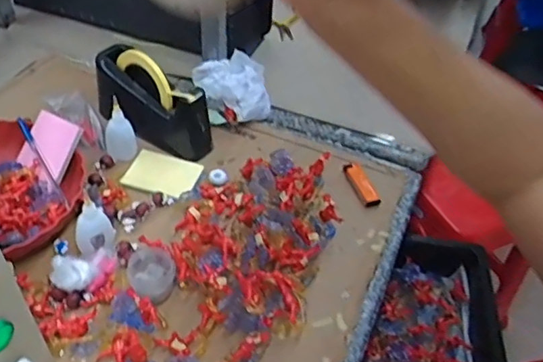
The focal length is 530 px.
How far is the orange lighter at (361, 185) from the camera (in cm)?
75.1
